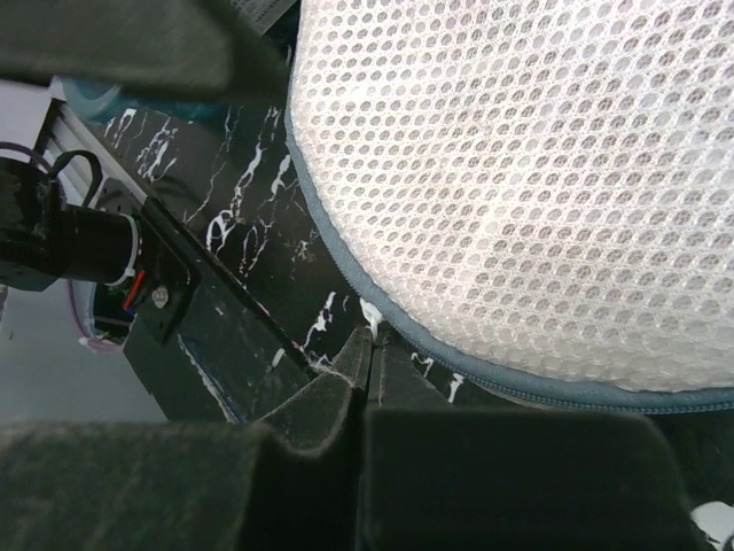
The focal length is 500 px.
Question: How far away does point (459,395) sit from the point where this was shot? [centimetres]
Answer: 24.5 cm

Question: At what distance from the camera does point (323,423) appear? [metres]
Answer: 0.077 m

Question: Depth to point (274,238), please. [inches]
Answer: 13.7 in

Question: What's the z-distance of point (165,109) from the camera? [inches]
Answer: 16.2 in

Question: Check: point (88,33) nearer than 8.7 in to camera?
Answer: yep

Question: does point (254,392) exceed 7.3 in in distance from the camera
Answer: yep

